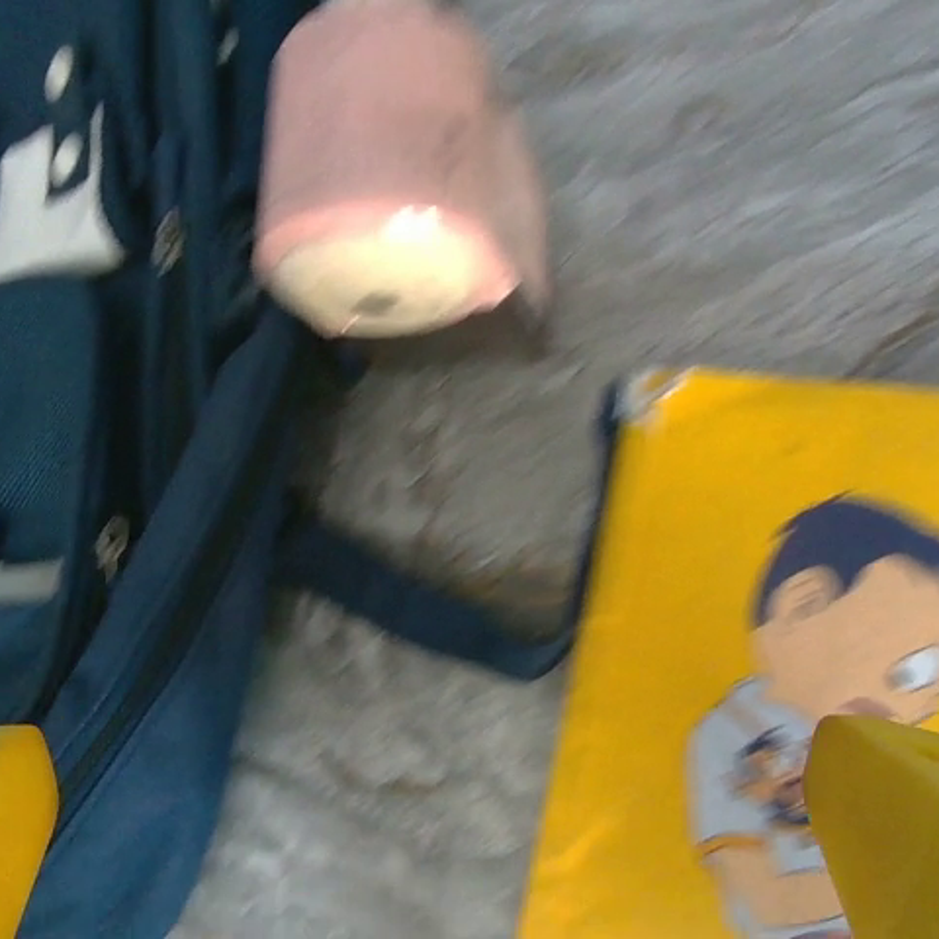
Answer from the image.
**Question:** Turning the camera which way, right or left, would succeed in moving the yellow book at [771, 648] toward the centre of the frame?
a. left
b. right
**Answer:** b

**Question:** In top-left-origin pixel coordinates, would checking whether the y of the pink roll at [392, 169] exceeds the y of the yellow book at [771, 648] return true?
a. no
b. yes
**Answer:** a

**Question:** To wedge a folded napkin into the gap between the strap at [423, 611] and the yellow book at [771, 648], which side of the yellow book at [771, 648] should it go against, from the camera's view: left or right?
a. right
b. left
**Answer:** b

